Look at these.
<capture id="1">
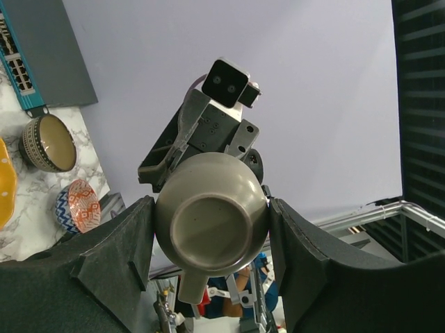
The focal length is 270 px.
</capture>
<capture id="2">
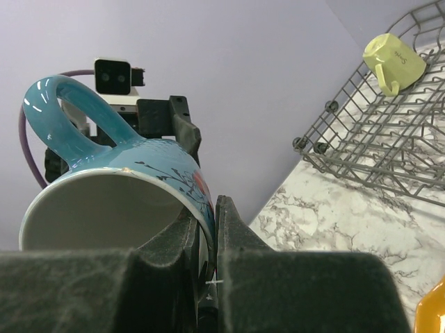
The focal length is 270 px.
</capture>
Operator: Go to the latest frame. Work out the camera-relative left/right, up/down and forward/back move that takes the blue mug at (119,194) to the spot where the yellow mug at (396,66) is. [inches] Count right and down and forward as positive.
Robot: (16.7, -9.1, 16.2)
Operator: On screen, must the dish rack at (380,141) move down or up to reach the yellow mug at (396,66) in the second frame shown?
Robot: up
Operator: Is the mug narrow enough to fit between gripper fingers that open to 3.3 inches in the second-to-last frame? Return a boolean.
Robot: True
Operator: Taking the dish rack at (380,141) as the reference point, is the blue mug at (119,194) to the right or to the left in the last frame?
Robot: left
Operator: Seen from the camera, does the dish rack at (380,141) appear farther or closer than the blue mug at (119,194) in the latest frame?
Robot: farther
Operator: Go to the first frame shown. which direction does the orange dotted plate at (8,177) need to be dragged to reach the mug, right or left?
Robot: right
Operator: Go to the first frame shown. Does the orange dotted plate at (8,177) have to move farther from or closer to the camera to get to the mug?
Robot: closer
